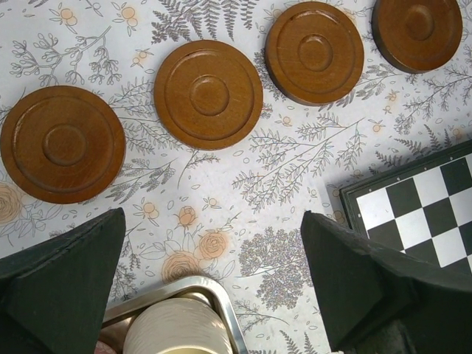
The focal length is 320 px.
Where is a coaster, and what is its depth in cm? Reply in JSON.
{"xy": [63, 136], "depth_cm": 29.5}
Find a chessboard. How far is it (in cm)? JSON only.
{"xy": [440, 208], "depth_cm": 34.6}
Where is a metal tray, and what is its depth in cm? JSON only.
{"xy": [197, 287], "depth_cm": 31.2}
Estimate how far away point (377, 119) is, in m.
0.357
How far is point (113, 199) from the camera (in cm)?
30.8
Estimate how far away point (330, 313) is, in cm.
11.3
